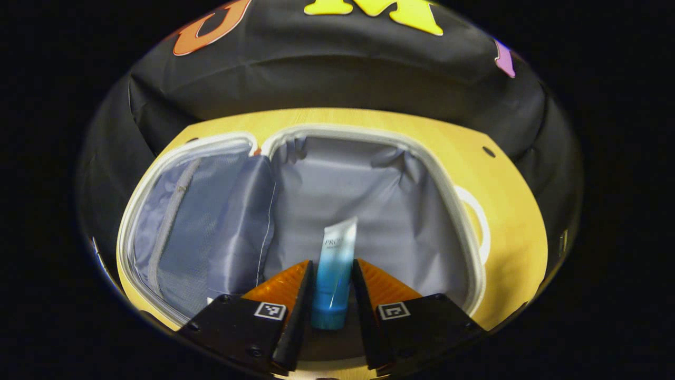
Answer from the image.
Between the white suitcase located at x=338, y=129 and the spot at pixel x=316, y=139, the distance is 0.03 m.
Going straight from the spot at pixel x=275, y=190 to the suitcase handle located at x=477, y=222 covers 0.32 m.
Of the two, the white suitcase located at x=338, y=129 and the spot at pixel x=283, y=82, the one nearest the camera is the white suitcase located at x=338, y=129.
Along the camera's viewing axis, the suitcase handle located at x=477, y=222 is 0.21 m out.
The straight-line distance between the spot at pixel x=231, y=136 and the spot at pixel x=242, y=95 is 0.26 m.
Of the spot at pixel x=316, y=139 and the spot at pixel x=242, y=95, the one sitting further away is the spot at pixel x=242, y=95.
